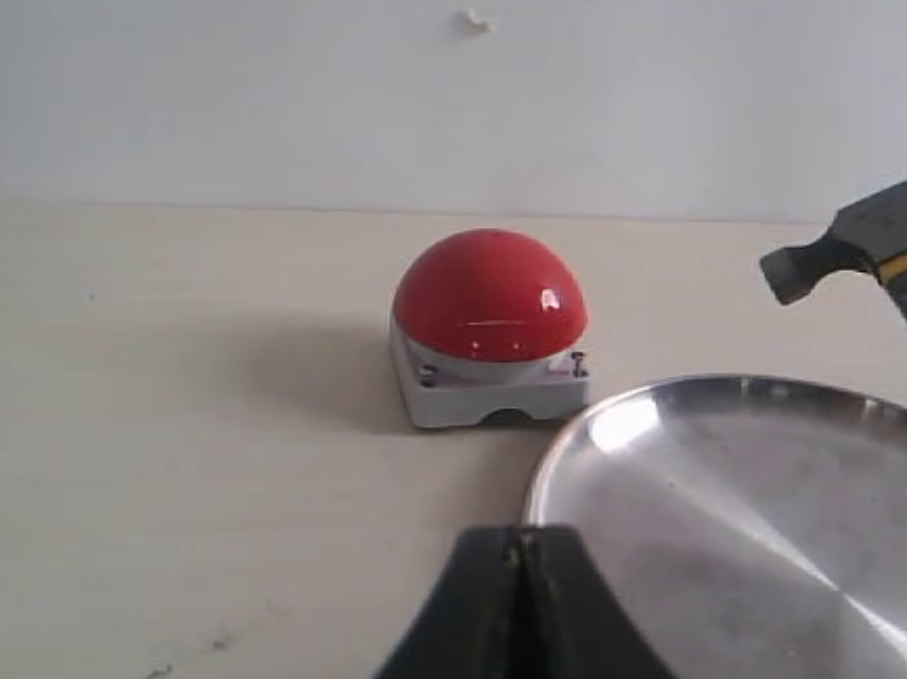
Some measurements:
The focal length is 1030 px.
Moving the red button near (489,296) toward the plate near (830,585): is that a move to the left or to the right in this view?
Answer: right
In the picture, does the path from the plate near (830,585) to the red button near (489,296) go down or up?
Answer: up
Robot gripper fingers open to 2 inches: is the red button near (489,296) narrow enough to fit between them? Write 1 for yes and 0 for no.
Answer: 0
